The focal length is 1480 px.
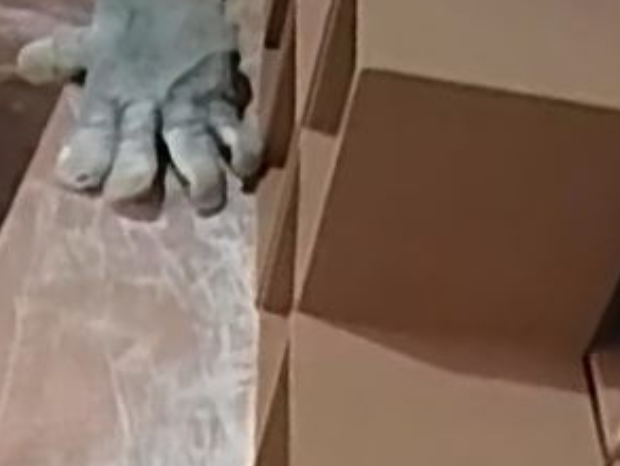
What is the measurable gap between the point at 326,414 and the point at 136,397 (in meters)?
0.15

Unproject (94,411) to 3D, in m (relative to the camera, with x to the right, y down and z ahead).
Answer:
(-0.094, 0.078, 0.636)

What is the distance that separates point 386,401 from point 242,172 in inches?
10.31

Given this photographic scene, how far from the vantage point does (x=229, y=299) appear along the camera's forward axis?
70.6 centimetres

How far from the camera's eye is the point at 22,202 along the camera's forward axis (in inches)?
28.98

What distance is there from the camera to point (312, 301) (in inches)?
21.21

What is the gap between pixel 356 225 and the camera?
1.703ft

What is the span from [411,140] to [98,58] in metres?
0.34

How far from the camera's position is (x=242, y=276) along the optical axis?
722mm

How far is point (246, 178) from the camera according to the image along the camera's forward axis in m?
0.76

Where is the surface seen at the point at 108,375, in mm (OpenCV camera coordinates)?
(-90, 64, 653)

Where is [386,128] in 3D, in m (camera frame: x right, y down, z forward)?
(0.025, -0.035, 0.494)

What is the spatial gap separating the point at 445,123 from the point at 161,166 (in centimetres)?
28.5

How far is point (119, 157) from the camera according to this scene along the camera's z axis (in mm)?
745

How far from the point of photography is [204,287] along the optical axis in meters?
0.71

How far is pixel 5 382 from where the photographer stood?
0.64m
